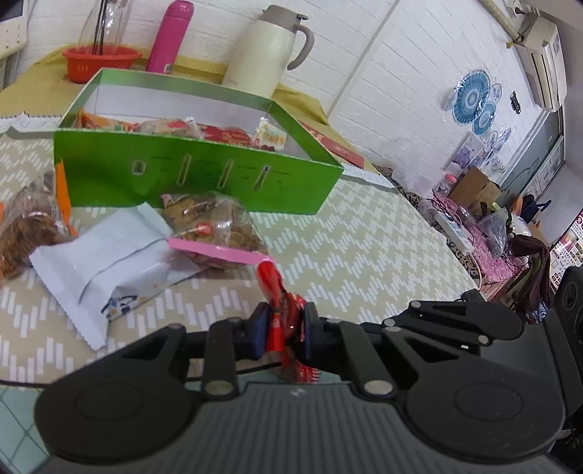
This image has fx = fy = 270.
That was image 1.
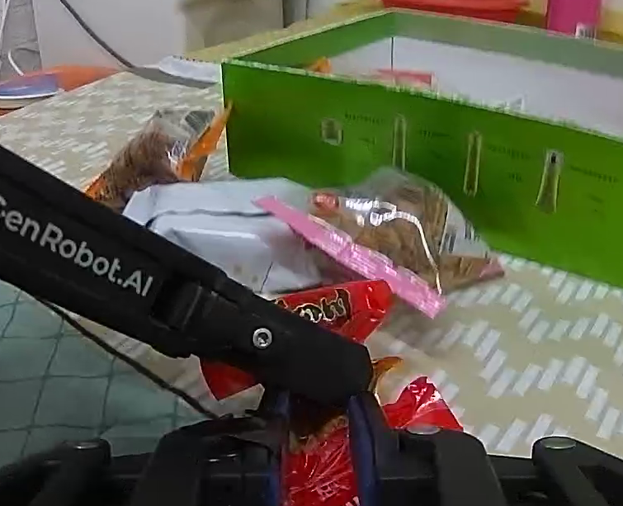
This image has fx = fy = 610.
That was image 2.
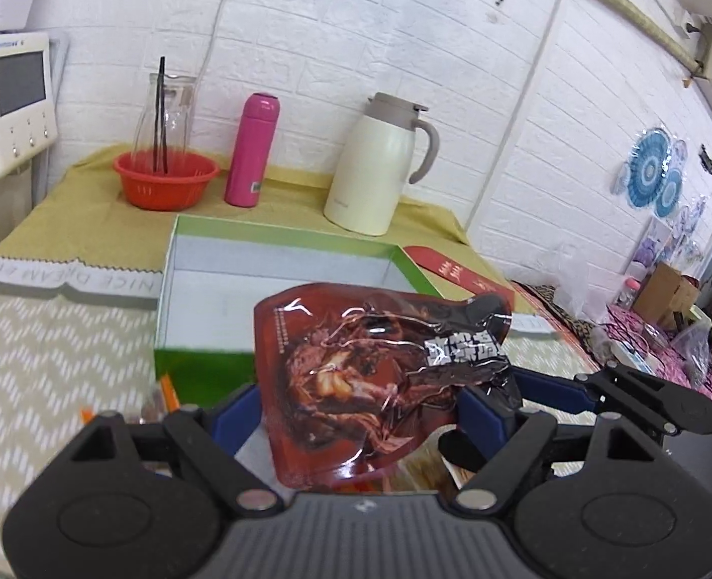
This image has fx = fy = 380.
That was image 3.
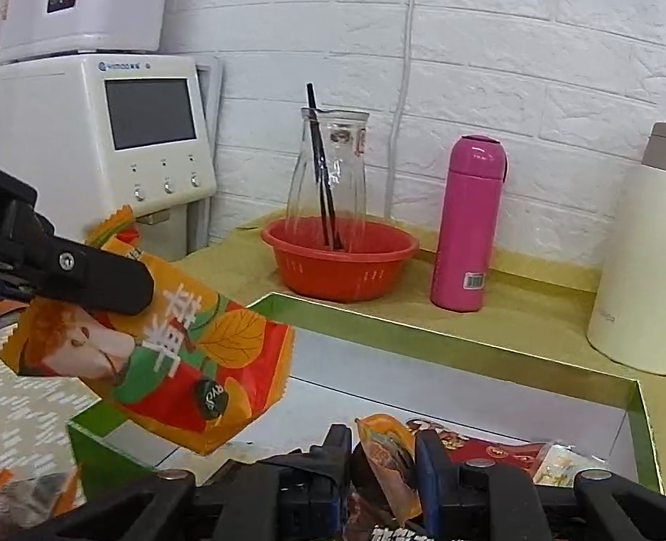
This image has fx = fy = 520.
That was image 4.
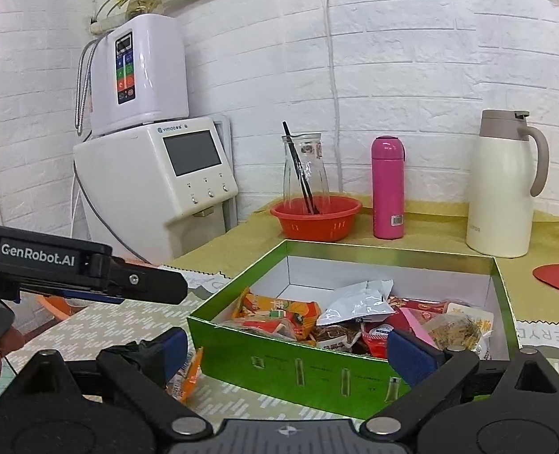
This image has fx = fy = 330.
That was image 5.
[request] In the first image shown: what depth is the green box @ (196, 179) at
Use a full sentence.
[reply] From where the picture was taken, the green box @ (196, 179) is about 212 mm away.
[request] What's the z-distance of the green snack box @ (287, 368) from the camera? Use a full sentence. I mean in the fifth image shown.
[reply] Relative to the camera, the green snack box @ (287, 368) sits at a depth of 244 mm.
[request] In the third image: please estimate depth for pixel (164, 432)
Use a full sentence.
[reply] The depth of pixel (164, 432) is 87 mm.
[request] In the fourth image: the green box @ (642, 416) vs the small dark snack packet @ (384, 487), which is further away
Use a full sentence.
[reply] Comparing the green box @ (642, 416) with the small dark snack packet @ (384, 487), the object at greater depth is the green box.
